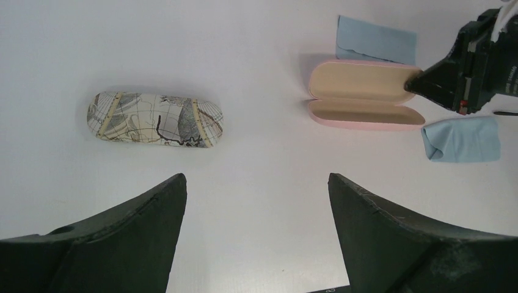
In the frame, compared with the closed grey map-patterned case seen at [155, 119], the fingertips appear lower.
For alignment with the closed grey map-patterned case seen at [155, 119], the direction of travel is left.
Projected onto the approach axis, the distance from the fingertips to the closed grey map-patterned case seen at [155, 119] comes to 0.140 meters.
